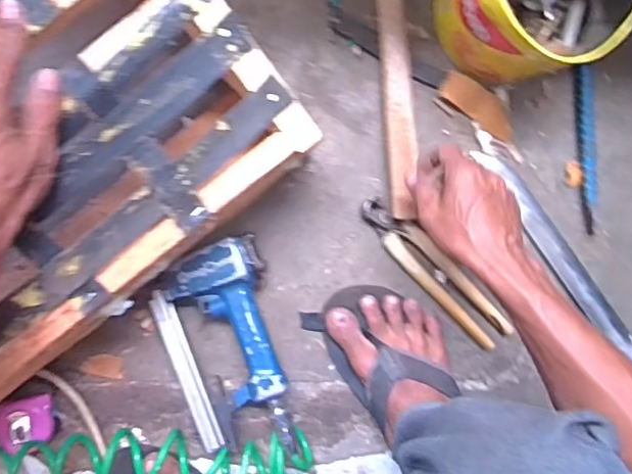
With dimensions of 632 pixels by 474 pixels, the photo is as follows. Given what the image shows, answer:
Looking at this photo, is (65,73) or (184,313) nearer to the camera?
(65,73)

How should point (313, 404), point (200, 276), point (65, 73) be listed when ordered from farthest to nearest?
point (313, 404)
point (200, 276)
point (65, 73)

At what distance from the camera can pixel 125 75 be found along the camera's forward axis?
440 millimetres

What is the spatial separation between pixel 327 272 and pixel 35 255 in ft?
0.98

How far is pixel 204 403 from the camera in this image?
589 millimetres

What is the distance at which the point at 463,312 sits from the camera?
2.116ft

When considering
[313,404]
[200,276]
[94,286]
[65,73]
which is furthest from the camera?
[313,404]

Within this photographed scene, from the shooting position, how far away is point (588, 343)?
1.368 feet

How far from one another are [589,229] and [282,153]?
1.243 ft

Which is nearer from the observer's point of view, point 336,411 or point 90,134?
point 90,134

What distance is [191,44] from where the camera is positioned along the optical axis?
1.477ft

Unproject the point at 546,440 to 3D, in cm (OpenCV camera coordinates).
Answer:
(10.2, 9.0, 25.3)

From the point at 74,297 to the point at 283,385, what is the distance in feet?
0.73

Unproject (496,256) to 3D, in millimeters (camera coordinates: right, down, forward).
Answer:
(145, 16, 458)

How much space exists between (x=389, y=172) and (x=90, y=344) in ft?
1.21

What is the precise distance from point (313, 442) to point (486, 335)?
9.02 inches

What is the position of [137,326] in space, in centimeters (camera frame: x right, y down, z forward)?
(-19.2, 9.6, 61.9)

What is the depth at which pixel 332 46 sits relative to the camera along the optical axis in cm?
62.2

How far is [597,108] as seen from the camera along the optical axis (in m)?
0.63

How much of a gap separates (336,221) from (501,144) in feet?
0.67

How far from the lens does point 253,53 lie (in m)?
0.47

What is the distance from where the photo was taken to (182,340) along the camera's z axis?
0.59 meters
